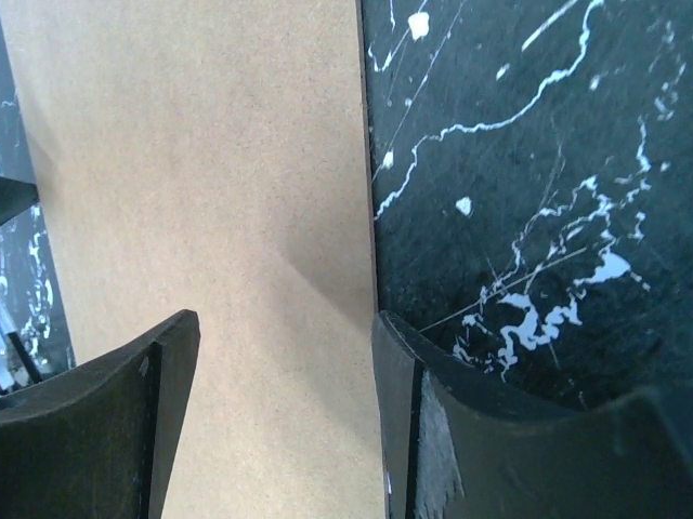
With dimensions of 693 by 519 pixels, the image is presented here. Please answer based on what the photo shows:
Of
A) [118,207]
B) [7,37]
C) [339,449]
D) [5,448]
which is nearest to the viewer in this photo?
[5,448]

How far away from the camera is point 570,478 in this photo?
0.048 metres

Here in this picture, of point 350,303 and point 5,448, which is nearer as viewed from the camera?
point 5,448

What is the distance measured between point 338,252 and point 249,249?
4.6 cm

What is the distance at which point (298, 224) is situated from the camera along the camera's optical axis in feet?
0.547

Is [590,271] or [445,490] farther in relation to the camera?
[590,271]

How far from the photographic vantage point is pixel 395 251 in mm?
145

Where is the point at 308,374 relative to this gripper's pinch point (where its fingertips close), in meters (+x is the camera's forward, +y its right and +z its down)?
(0.033, 0.006, 0.026)

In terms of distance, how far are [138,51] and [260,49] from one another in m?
0.085

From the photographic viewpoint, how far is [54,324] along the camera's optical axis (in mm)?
386

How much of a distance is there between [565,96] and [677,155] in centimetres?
2.5

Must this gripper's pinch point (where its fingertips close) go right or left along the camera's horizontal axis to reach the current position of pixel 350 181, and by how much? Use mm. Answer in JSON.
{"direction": "right", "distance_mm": 22}

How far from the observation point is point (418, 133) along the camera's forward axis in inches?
5.19

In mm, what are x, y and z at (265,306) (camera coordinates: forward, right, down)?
(189, -33, 19)

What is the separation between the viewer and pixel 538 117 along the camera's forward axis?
0.112m

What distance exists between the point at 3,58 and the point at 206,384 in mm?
291

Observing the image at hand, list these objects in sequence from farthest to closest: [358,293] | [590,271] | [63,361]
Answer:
1. [63,361]
2. [358,293]
3. [590,271]

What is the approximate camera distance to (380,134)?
0.457 ft

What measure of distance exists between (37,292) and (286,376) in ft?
1.088

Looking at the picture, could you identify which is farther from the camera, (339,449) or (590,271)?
(339,449)

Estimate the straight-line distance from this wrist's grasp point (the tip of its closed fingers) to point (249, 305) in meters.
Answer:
0.051

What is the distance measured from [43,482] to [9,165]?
0.410 meters

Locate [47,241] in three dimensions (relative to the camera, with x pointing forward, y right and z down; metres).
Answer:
(0.350, -0.237, -0.014)

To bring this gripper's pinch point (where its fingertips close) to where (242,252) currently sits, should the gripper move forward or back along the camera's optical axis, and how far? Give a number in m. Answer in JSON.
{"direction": "forward", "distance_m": 0.043}

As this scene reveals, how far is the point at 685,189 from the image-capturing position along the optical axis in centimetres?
9.8

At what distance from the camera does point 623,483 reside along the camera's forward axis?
0.040 m

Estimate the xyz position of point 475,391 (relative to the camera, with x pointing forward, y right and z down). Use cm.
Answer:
(8.1, 2.2, 2.3)
